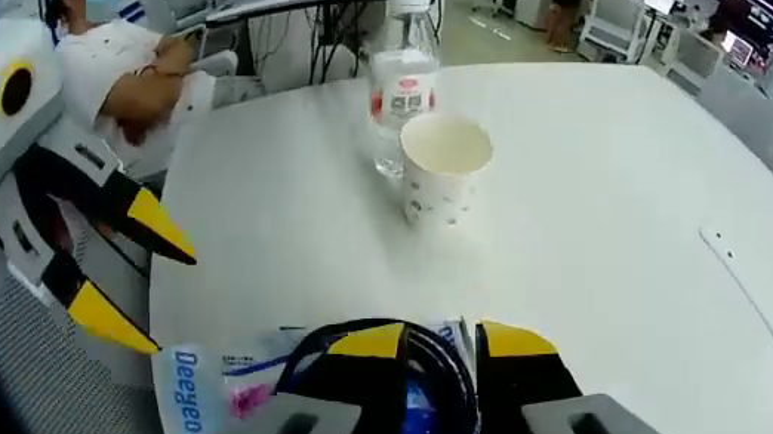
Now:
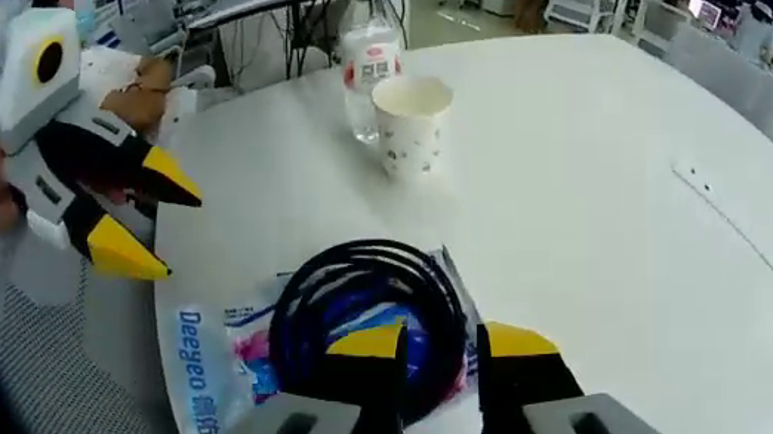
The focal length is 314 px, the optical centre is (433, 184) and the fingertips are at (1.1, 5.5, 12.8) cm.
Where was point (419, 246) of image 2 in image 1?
[436, 322]
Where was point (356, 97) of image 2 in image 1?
[382, 129]
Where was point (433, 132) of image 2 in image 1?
[465, 189]
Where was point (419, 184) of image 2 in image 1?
[443, 236]
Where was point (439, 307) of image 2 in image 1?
[450, 387]
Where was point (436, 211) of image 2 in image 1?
[458, 268]
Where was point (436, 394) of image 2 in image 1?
out of view
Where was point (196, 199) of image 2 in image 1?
[189, 257]
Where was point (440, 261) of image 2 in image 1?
[456, 335]
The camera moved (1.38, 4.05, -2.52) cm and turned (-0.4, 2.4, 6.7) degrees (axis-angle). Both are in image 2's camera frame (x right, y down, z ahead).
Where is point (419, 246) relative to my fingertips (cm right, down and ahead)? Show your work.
In image 1: (436, 322)
Lens distortion: too large to triangulate
Depth ≈ 23.6 cm
Right of the camera = (x − centre x) × depth ÷ focal length = (419 − 433) × 23.6 ÷ 314 = -1.1 cm
Down from the camera = (y − centre y) × depth ÷ focal length = (246 − 184) × 23.6 ÷ 314 = 4.7 cm
From the fingertips = (right, down, depth) − fingertips = (-1.1, 4.7, 23.6) − (1.1, 5.5, 12.8) = (-2.2, -0.8, 10.8) cm
Between the fingers? no
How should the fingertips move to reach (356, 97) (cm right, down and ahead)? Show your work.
In image 1: (382, 129)
Lens distortion: too large to triangulate
Depth ≈ 28.5 cm
Right of the camera ≈ -7.4 cm
Down from the camera ≈ -8.4 cm
From the fingertips = (right, down, depth) − fingertips = (-7.4, -8.4, 28.5) − (1.1, 5.5, 12.8) = (-8.5, -13.9, 15.7) cm
Between the fingers? no
